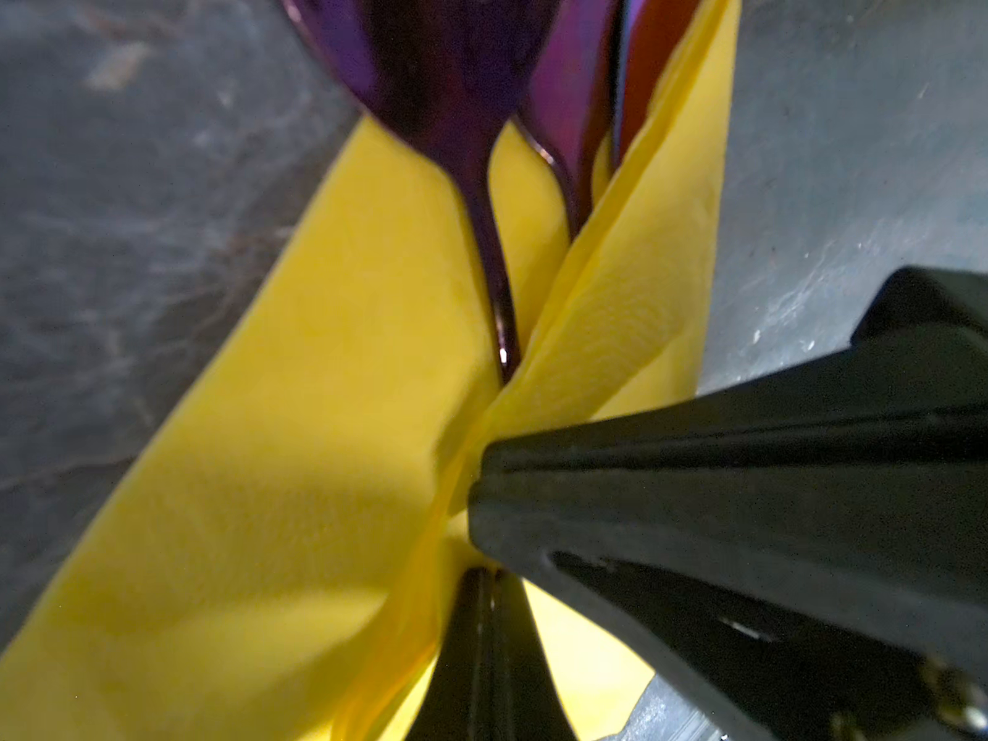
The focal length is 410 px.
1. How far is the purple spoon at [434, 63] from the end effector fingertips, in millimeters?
Looks like 96 millimeters.
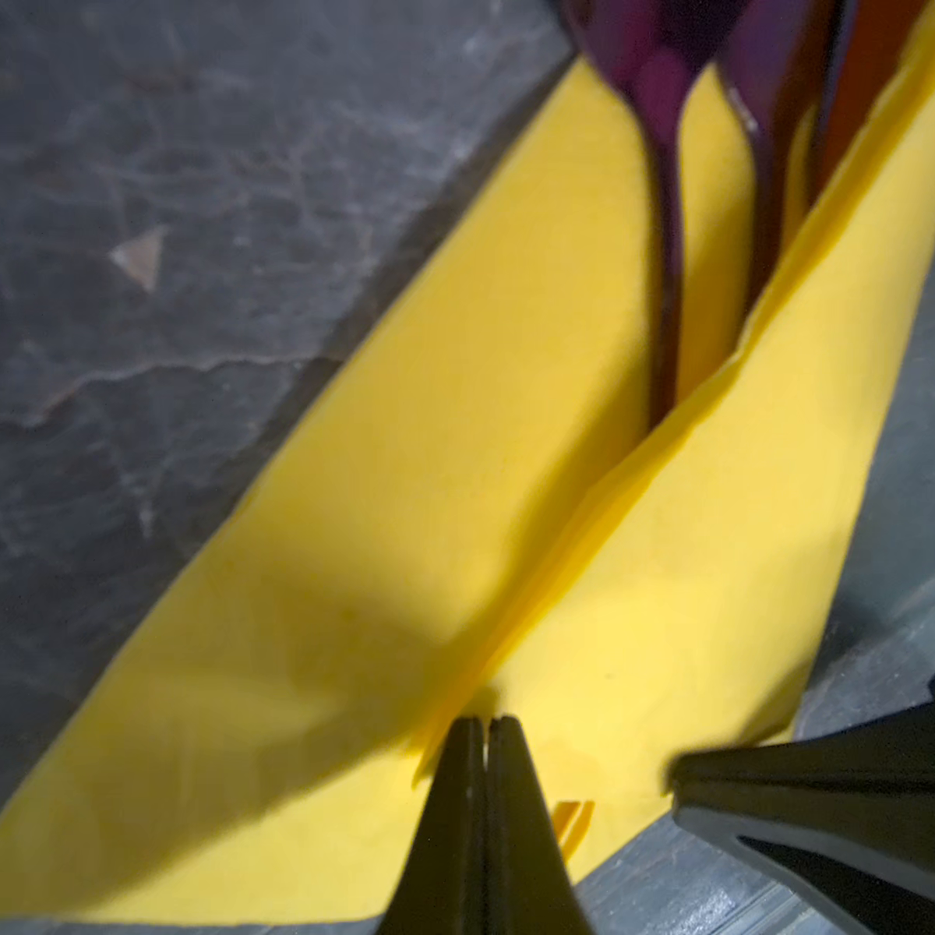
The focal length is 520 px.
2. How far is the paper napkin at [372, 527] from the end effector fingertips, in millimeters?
Looks like 47 millimeters.
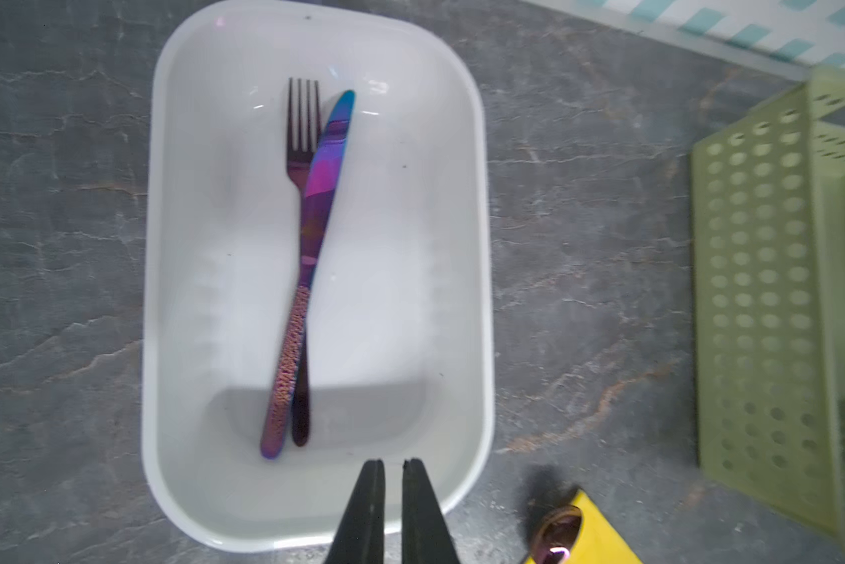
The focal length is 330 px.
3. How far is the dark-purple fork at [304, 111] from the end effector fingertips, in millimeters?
Looks like 212 millimeters.
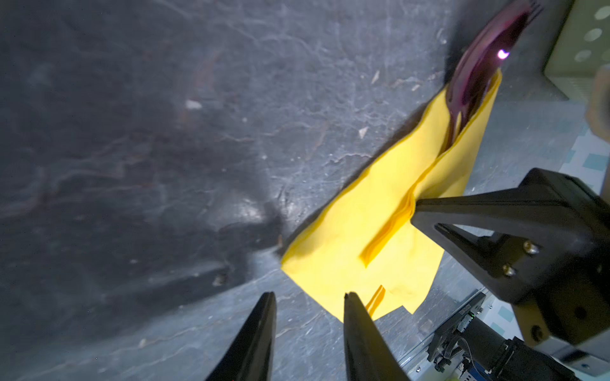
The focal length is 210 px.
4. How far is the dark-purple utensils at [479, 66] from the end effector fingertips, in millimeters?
Looks like 154 millimeters.
